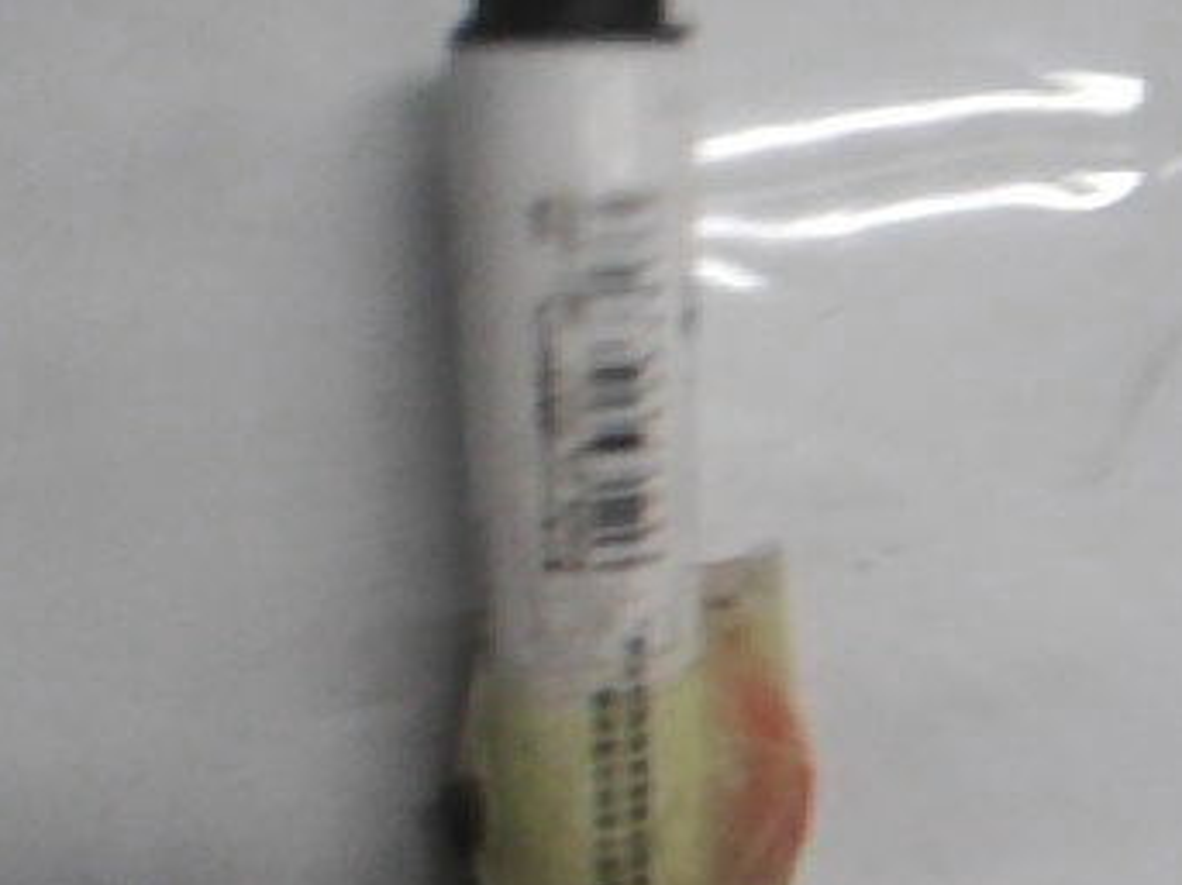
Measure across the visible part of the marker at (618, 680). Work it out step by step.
True size ≈ 1.5 cm
Edge pixels: (478, 685), (705, 677)
Size in the image = √((705 − 478)² + (685 − 677)²) = 227 px
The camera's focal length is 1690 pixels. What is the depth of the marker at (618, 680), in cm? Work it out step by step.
Distance from the camera = focal length × true size / size in the image = 1690 × 1.5 / 227 = 11.2 cm
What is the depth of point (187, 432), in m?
0.13
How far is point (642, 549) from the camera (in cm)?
10.9
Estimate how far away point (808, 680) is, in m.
0.15
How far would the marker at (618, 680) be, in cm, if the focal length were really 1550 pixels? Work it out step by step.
Distance from the camera = focal length × true size / size in the image = 1550 × 1.5 / 227 = 10.2 cm
